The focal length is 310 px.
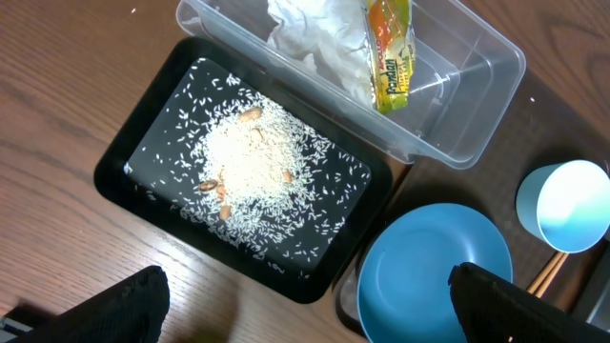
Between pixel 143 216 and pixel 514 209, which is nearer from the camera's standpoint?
pixel 143 216

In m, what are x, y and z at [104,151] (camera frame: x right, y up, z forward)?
(-0.220, 0.022, 0.332)

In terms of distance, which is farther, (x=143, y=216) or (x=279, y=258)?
(x=279, y=258)

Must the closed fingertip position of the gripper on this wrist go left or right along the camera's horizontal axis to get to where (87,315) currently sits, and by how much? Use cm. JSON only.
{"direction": "left", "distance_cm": 4.4}

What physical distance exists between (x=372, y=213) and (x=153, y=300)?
12.69 inches

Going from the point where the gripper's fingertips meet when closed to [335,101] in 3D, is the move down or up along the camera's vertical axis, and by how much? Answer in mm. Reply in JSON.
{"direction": "up", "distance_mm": 106}

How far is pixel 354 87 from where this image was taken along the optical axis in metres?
0.346

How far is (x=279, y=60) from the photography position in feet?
0.906

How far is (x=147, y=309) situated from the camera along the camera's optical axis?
0.084m

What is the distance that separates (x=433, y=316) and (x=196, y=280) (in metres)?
0.309

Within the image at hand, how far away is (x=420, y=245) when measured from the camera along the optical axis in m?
0.404

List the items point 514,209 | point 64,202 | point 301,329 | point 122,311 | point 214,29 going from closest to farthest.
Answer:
point 122,311, point 214,29, point 64,202, point 301,329, point 514,209

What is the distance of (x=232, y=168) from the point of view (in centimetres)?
35.4

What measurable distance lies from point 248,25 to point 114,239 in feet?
0.923

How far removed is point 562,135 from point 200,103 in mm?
491

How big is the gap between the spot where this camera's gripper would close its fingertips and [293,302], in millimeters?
316

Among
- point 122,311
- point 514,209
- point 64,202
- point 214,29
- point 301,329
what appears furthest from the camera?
point 514,209

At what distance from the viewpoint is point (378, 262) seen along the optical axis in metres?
0.395

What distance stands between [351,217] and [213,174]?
0.565 feet

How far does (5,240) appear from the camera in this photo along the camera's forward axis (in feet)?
1.065

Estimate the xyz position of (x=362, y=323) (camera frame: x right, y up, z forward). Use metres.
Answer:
(0.065, -0.179, 0.365)

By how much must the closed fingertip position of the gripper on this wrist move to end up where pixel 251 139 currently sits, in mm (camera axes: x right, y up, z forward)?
(-64, 71, 260)

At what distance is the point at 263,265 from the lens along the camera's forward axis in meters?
0.370

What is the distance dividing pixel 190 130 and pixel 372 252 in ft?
0.855

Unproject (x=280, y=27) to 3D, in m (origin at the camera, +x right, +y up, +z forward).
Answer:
(-0.030, 0.159, 0.338)

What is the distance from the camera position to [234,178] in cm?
35.6

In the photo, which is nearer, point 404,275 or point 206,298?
point 206,298
